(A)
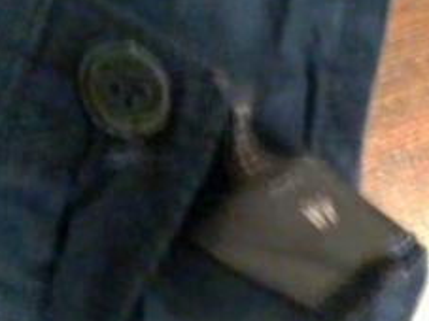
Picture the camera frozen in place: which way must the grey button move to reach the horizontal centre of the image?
right

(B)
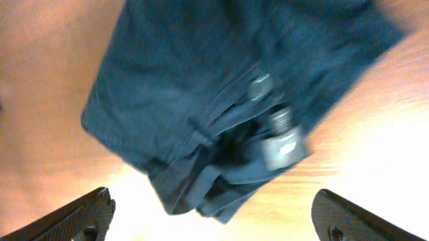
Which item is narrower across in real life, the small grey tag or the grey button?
grey button

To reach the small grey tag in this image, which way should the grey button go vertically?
down

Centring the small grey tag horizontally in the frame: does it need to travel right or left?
left

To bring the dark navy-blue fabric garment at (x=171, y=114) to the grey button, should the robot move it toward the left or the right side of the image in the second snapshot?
right

